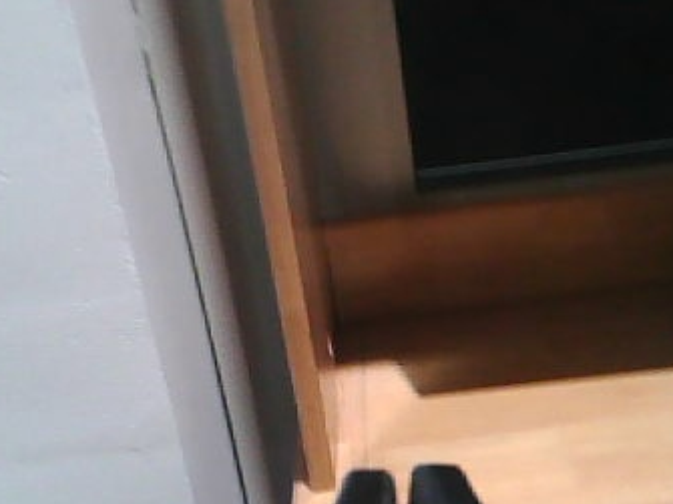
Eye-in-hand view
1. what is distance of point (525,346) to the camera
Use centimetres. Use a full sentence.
Seen from the camera, point (525,346) lies at a depth of 67.4 centimetres.
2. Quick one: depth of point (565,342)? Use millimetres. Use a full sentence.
Point (565,342) has a depth from the camera of 670 millimetres.
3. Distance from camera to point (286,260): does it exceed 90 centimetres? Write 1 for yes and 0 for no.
0
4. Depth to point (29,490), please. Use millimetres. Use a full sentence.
Looking through the camera, point (29,490) is about 573 millimetres away.
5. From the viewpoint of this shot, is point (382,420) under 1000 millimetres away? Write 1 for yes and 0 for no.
1
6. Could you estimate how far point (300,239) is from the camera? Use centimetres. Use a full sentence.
The camera is separated from point (300,239) by 54.8 centimetres.
